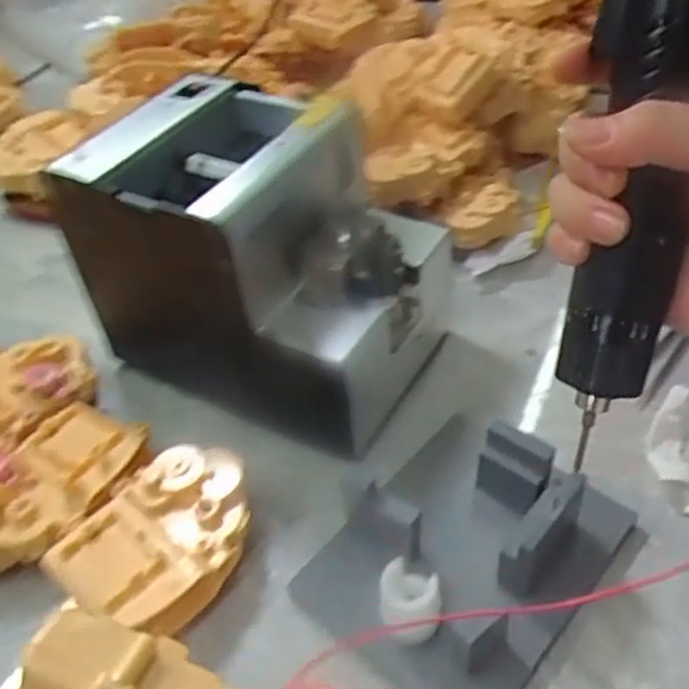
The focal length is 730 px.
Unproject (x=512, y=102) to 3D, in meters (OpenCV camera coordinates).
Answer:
(0.126, -0.181, 0.548)

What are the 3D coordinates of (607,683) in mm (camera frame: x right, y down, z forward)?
(112, 144, 311)

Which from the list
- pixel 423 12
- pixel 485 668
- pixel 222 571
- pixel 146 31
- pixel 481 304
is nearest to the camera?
pixel 485 668

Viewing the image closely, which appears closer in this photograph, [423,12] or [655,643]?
[655,643]

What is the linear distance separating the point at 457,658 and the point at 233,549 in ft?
0.367

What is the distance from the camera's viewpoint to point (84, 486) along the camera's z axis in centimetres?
36.5

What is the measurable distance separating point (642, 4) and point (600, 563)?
0.788ft

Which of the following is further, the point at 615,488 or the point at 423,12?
the point at 423,12

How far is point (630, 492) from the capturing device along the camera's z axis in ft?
1.233

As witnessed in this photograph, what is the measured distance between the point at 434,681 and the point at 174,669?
0.186 metres

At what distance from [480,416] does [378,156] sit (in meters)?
0.203

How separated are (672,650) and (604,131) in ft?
0.733

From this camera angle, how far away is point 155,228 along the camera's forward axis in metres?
0.355

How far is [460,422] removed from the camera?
41.6cm

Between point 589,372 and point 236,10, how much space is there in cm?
62.6

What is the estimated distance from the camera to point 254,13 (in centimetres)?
74.6

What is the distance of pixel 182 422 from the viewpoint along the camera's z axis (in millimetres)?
435

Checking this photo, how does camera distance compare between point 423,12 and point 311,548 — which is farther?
point 423,12

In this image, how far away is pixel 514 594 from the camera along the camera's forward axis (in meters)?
0.330

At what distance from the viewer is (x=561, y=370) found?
0.918 ft

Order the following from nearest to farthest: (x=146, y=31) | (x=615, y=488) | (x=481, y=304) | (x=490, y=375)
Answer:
(x=615, y=488)
(x=490, y=375)
(x=481, y=304)
(x=146, y=31)

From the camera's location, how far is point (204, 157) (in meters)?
0.400

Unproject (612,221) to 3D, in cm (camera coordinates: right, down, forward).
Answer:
(9.0, -4.1, 24.6)
